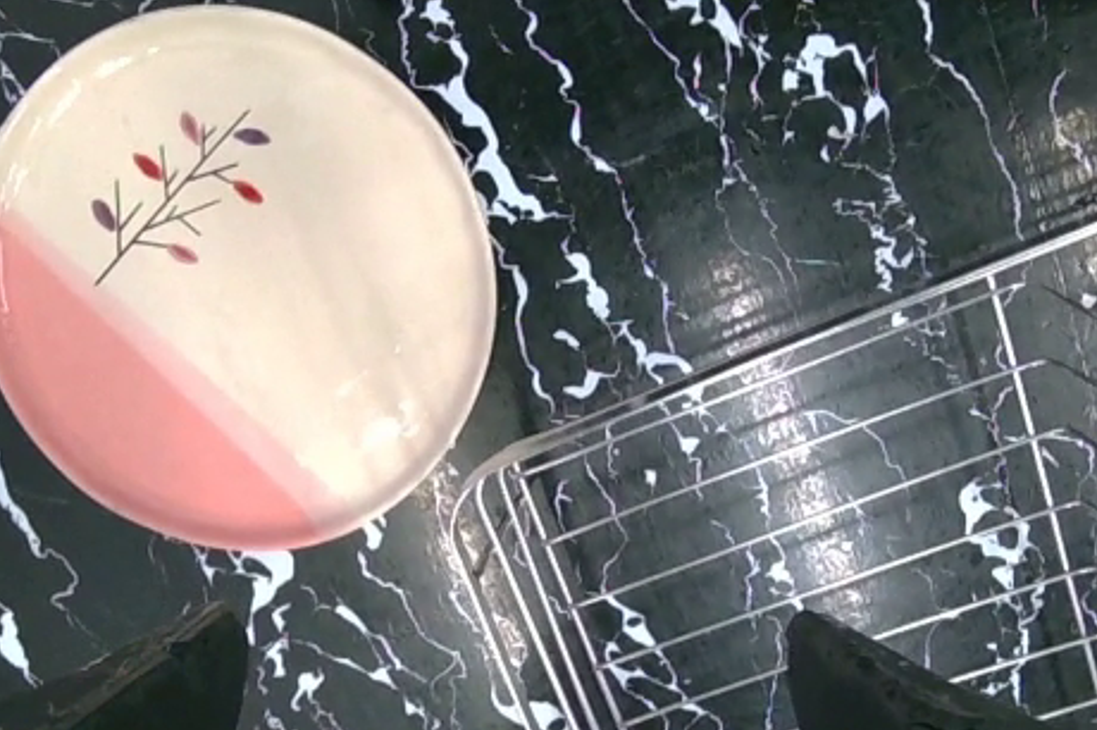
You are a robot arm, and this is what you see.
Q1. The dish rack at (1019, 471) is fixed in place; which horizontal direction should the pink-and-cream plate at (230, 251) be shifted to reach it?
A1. right

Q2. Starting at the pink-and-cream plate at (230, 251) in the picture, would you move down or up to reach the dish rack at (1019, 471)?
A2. down

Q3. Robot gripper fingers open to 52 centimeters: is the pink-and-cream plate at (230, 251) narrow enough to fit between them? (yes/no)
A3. yes

